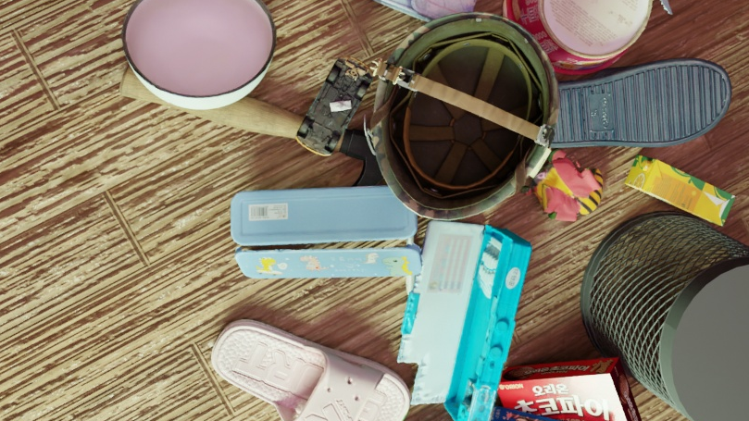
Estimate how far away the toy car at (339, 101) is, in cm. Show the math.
Edges: (360, 61), (312, 152)
Actual span across the line of sight ≈ 11.3 cm
Apparent span = √((360 - 312)² + (152 - 61)²) = 103 px
Focal length ≈ 850 px
Depth = focal length × actual span / apparent span = 850 × 11.3 / 103 = 93.3 cm
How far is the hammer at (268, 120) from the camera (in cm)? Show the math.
Edges: (125, 69), (377, 165)
Actual span across the line of sight ≈ 30.4 cm
Apparent span = √((377 - 125)² + (165 - 69)²) = 270 px
Depth = focal length × actual span / apparent span = 850 × 30.4 / 270 = 95.7 cm
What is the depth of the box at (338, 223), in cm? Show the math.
Edges: (230, 232), (418, 228)
Actual span across the line of sight ≈ 20.8 cm
Apparent span = √((418 - 230)² + (232 - 228)²) = 188 px
Depth = focal length × actual span / apparent span = 850 × 20.8 / 188 = 94.0 cm
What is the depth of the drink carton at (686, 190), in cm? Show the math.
Edges: (630, 167), (730, 211)
Actual span across the line of sight ≈ 13.4 cm
Apparent span = √((730 - 630)² + (211 - 167)²) = 109 px
Depth = focal length × actual span / apparent span = 850 × 13.4 / 109 = 104.5 cm
